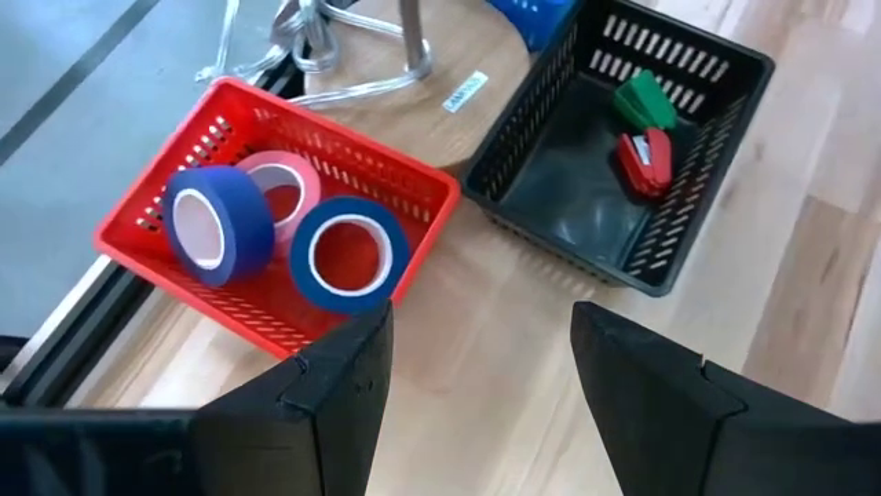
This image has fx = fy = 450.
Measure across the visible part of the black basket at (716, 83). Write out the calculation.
True span ≈ 11.2 cm
Edges: (518, 88), (719, 184)
Apparent span = sqrt((719 - 518)^2 + (184 - 88)^2) = 223 px
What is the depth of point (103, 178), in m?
1.258
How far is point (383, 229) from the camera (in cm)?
23.7
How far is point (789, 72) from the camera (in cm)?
30.1
